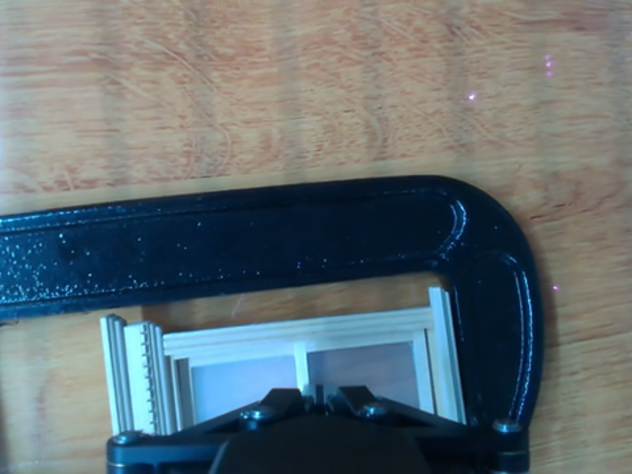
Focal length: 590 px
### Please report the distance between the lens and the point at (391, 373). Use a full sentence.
The point at (391, 373) appears at a camera distance of 0.277 metres.

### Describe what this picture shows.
A robot gripper is over a wood-grain surface, near a large, glossy dark frame with a rounded corner and a small pale model window with two panes.

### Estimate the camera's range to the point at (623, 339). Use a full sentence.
The point at (623, 339) appears at a camera distance of 0.287 metres.

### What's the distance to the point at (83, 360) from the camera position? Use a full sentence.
Measured from the camera, the point at (83, 360) is 0.271 metres away.

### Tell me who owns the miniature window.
The photo can't show that.

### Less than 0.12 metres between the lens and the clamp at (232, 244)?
Nope

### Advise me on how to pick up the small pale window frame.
Grip its frame gently, avoiding the panes.

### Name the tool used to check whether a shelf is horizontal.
A spirit level.

